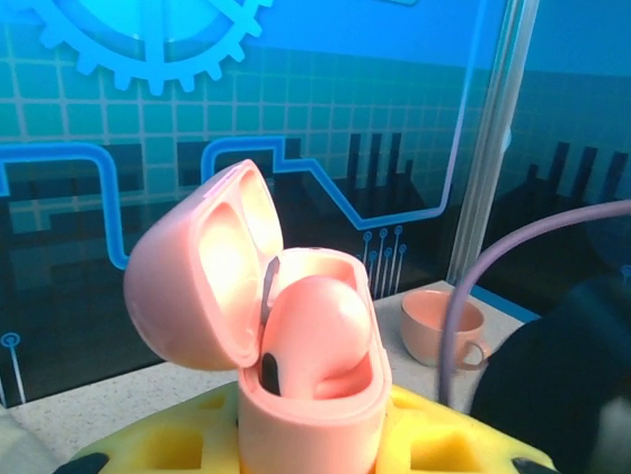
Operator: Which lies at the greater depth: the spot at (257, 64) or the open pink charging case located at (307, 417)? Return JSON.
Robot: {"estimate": "spot at (257, 64)"}
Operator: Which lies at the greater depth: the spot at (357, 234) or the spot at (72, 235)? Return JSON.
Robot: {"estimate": "spot at (357, 234)"}
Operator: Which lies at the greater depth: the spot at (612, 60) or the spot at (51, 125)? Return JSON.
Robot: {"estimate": "spot at (612, 60)"}
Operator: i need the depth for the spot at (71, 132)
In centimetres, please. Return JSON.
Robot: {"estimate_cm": 43.9}
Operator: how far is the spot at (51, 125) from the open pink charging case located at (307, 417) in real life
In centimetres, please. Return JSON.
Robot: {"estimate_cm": 47.6}
